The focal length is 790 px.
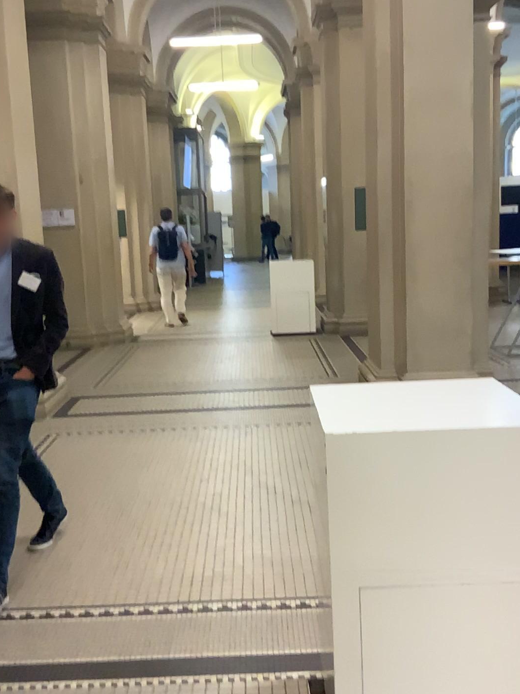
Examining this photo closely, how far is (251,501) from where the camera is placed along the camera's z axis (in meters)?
4.31

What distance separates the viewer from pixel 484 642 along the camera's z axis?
2.13m

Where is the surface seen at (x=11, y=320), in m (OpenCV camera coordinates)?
(-1.09, -0.12, 3.43)

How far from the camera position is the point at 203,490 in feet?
14.8

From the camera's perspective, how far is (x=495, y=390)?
7.69 feet

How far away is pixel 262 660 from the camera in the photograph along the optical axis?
2808 mm

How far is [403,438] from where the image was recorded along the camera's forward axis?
2036 millimetres

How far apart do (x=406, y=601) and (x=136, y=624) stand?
1.36 m

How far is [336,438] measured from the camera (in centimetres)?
207

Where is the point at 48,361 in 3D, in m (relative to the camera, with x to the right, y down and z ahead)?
(-0.95, 0.06, 3.51)

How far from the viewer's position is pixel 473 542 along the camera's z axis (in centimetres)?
208

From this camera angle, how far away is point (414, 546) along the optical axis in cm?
208

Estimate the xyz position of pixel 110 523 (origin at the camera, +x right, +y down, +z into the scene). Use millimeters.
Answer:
(-765, 907, 4065)
